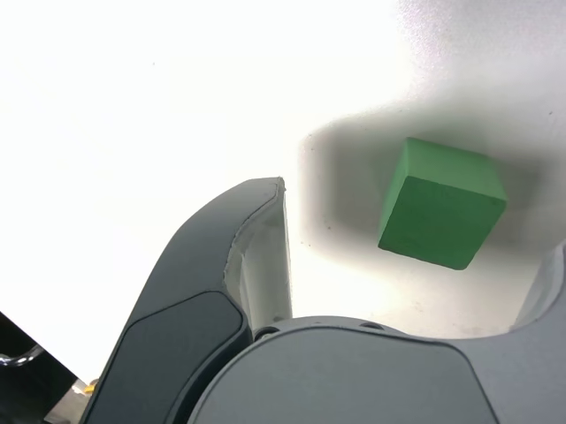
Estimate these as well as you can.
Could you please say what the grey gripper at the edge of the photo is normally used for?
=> It is normally used for grasping and holding objects.
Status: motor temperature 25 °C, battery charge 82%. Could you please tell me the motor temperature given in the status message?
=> The motor temperature is 25 °C.
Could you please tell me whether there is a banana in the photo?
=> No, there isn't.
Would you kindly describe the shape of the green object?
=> The green object is shaped like a cube.
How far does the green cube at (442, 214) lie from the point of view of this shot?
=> 5.4 inches
